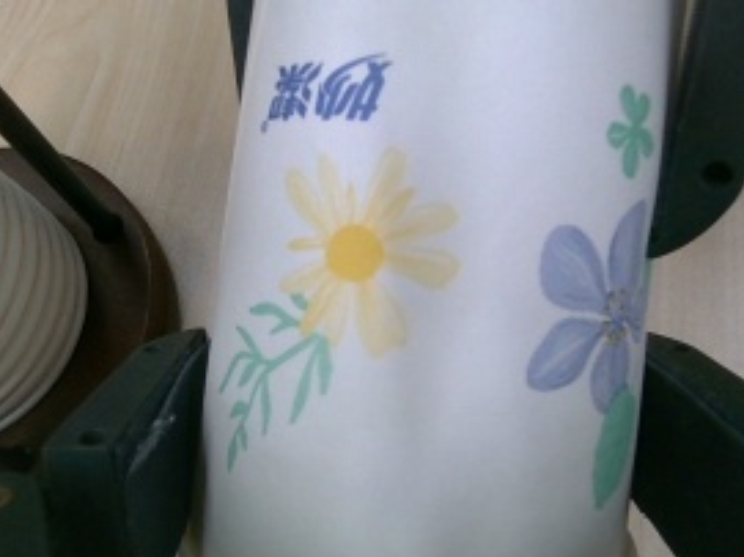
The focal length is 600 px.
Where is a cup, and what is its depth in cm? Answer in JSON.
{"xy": [426, 380], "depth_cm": 5.5}
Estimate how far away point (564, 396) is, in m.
0.06
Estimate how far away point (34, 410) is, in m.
0.15
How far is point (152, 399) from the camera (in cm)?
7.1
